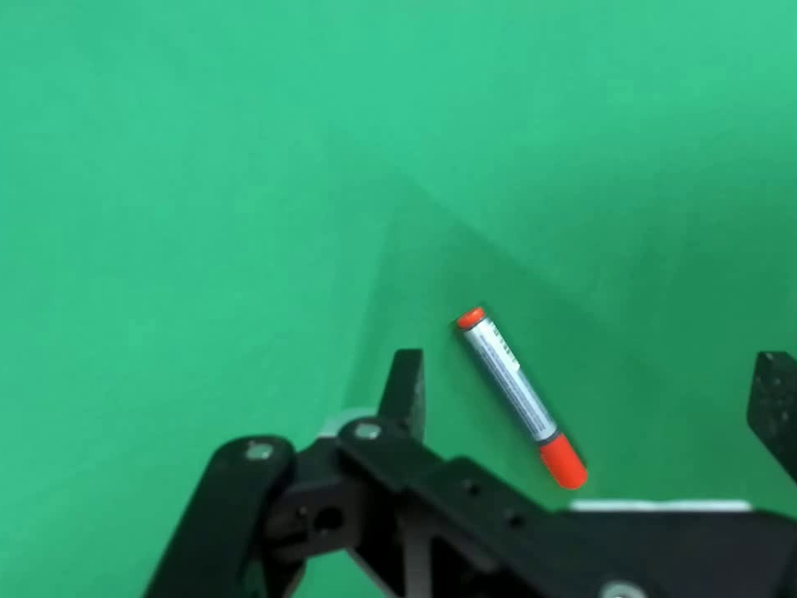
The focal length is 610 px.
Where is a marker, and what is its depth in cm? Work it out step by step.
Pixel: (483, 335)
Opposite edges: (468, 311), (578, 486)
Apparent size = √((578 − 468)² + (486 − 311)²) = 207 px
Physical size ≈ 12.7 cm
Depth = focal length × physical size / apparent size = 610 × 12.7 / 207 = 37.4 cm
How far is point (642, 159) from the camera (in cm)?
37.3
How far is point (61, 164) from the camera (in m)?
0.325
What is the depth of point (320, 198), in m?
0.346
